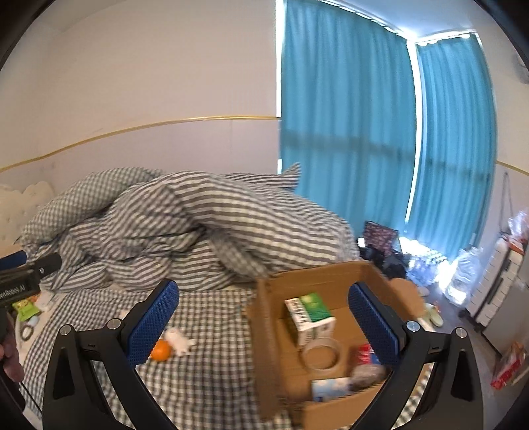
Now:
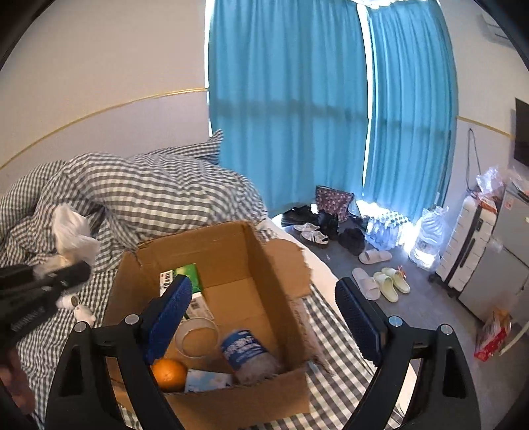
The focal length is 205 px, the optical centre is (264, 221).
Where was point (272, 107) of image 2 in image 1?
[335, 143]
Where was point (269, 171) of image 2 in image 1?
[327, 204]
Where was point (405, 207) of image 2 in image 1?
[443, 246]
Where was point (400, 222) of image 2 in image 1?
[439, 260]
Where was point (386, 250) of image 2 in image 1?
[424, 286]
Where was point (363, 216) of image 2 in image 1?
[404, 252]
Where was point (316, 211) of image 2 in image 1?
[363, 245]
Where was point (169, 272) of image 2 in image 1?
[296, 299]
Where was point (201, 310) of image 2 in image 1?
[328, 332]
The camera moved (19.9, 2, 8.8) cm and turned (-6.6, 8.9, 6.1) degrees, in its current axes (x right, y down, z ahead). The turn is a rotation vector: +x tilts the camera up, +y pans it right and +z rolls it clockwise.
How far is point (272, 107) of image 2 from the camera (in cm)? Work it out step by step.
Same point in image 1: (335, 143)
Lens distortion: too large to triangulate
Depth by eye ≈ 138.8 cm
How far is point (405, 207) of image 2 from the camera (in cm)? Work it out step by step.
Same point in image 1: (443, 246)
Lens distortion: too large to triangulate
Depth by eye ≈ 169.4 cm
